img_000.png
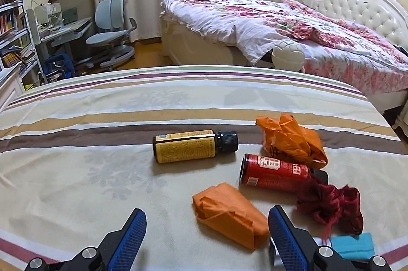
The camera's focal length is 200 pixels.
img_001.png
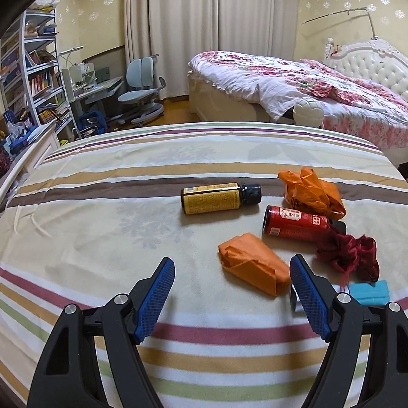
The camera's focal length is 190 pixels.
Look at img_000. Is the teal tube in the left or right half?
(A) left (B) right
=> B
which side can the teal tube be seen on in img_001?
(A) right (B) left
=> A
